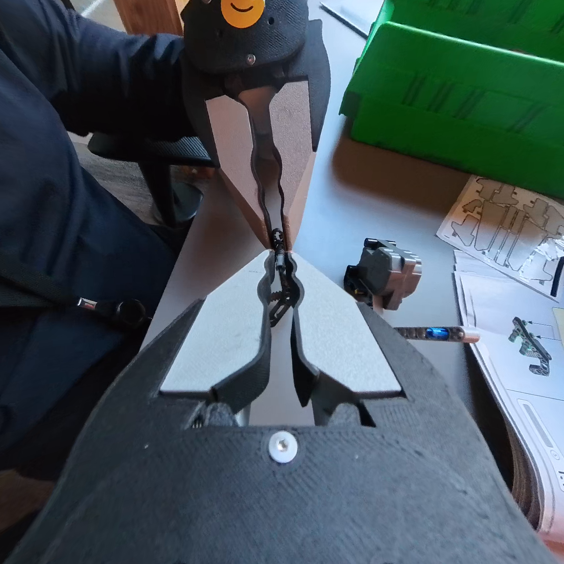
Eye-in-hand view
Give the depth of the motor block at (385, 279) relative to the camera.
[A] 0.16 m
[B] 0.09 m
Answer:
A
closer to camera: the booklet at (511, 365) or the orange smiley sticker at (242, 5)?
[A] the booklet
[B] the orange smiley sticker
Answer:
B
Which is the more distant of point (447, 321) and point (92, 205)?
[A] point (447, 321)
[B] point (92, 205)
Answer:
B
Point (538, 31) — depth?
[A] 0.13 m
[B] 0.03 m
[C] 0.06 m
[D] 0.28 m
Answer:
D
Is point (424, 54) located more distant from the camera compared to point (238, 104)?
[A] No
[B] Yes
Answer:
B
For this photo, is point (11, 480) or point (530, 143) closer to the camera?
[A] point (11, 480)
[B] point (530, 143)
Answer:
B
